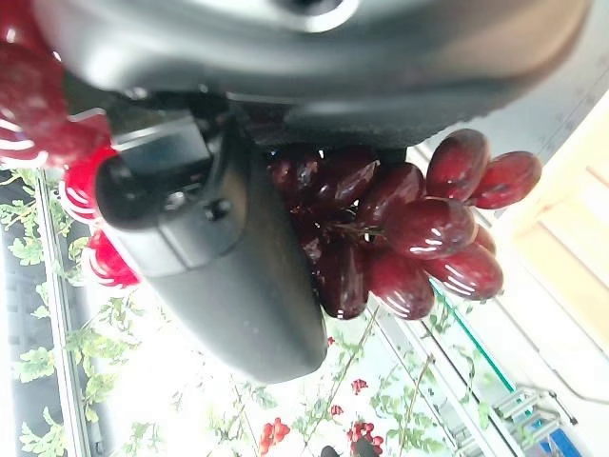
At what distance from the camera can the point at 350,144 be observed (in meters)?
0.091

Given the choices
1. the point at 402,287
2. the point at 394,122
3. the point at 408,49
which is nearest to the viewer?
the point at 408,49

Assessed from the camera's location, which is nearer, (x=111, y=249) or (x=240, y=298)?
(x=240, y=298)

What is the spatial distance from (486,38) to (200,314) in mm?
74

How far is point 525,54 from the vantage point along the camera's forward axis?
0.164 feet

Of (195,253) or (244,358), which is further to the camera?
(244,358)

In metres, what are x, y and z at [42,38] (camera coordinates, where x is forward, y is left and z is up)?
(0.063, 0.058, 0.045)

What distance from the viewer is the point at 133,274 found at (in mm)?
117

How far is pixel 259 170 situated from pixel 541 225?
518 mm

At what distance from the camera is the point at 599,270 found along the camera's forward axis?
0.391 meters

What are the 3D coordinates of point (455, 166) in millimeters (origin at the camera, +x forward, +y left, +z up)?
(101, -54, 25)

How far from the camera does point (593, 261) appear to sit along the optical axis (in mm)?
396

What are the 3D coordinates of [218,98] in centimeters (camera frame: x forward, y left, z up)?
(5.3, 1.5, 2.6)

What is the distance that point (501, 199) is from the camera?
110 millimetres

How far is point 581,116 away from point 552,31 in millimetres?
471

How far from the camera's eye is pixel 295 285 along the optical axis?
77 millimetres

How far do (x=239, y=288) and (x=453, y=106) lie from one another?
0.190 feet

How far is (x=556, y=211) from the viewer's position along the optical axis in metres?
0.423

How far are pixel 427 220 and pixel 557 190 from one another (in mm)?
410

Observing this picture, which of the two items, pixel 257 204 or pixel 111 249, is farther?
pixel 111 249

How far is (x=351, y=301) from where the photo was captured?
0.095 meters

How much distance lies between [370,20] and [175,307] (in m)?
0.064

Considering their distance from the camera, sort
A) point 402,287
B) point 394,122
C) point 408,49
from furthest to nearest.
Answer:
point 402,287 > point 394,122 > point 408,49
